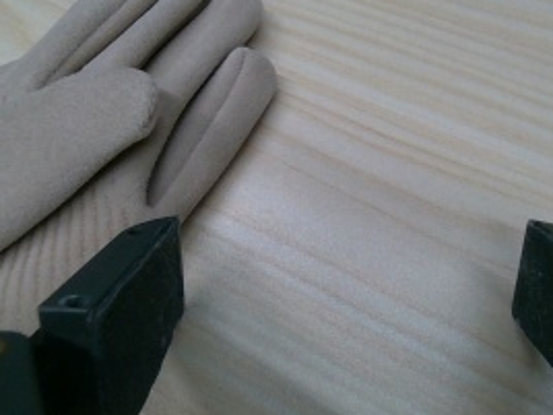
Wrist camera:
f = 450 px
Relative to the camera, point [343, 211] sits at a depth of 4.7 in.
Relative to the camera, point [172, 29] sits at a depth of 5.0 in.
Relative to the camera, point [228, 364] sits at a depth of 4.0 in.
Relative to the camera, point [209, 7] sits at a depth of 5.2 in.
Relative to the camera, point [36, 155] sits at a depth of 4.2 in.
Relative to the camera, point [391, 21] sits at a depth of 6.0 in.
